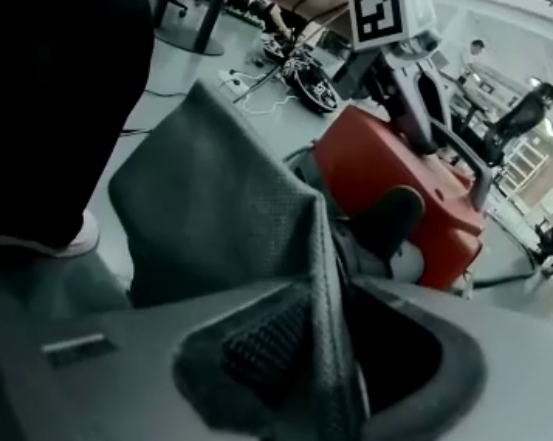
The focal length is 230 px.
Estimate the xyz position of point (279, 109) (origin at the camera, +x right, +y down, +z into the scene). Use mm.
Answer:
(-2, -608, 1194)

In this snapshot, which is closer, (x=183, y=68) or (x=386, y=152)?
(x=386, y=152)

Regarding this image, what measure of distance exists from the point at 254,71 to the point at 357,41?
1519mm

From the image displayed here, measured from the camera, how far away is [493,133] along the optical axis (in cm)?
121.9

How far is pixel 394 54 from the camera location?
16.6 cm

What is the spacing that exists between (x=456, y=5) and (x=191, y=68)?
4.940 meters

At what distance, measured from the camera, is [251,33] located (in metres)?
2.292

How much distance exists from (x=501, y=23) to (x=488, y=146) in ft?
10.243

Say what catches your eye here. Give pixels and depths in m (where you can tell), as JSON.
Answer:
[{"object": "bag", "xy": [319, 372]}, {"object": "vacuum", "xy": [403, 174], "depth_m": 0.156}]

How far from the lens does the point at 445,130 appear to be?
19.9 centimetres

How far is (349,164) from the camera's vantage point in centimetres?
18.7

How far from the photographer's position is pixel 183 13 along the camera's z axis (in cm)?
158.4

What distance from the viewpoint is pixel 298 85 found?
55.14 inches

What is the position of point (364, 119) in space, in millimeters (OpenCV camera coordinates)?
(79, -90, 186)

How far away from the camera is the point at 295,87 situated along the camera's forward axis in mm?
1463

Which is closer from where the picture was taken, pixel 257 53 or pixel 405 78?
pixel 405 78

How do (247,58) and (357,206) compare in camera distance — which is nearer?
(357,206)

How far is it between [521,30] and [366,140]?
446.8 cm
